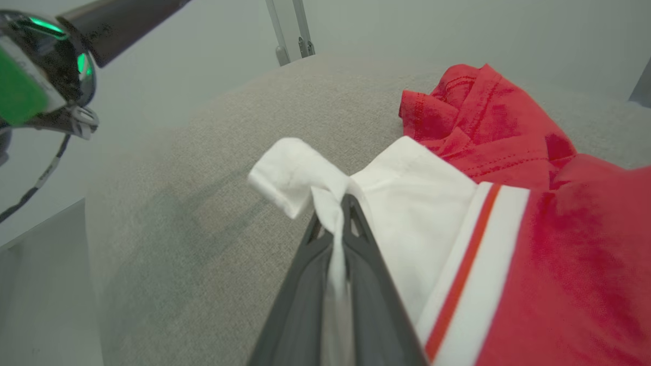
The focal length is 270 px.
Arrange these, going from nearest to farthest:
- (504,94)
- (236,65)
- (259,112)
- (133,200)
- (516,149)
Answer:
(516,149)
(504,94)
(133,200)
(259,112)
(236,65)

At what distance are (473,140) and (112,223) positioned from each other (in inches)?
13.70

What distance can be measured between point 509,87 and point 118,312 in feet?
1.103

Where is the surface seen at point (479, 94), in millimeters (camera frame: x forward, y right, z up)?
(195, 113, 65)

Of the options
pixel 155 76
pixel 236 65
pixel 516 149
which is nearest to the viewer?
pixel 516 149

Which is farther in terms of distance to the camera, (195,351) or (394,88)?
(394,88)

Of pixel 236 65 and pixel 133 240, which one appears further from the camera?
pixel 236 65

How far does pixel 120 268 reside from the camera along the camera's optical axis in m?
0.230

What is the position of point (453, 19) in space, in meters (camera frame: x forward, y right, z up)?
(0.594, 0.289, 0.369)

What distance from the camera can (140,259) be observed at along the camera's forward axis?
22.9cm

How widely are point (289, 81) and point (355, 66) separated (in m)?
0.105

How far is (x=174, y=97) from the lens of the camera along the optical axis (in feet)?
2.992

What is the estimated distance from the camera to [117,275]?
227 mm

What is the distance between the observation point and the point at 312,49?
1.074 m

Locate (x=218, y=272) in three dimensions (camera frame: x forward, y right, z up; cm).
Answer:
(19.3, -7.7, -6.4)

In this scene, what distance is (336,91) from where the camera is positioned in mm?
352

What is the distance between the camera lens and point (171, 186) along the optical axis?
28.4 centimetres

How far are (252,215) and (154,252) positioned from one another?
0.306 feet

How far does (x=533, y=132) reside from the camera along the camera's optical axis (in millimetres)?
163

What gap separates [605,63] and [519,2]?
0.184 metres

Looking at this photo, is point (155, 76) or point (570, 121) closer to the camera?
point (570, 121)

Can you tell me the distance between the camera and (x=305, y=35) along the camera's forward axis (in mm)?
1057

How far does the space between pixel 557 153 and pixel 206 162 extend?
0.307 meters
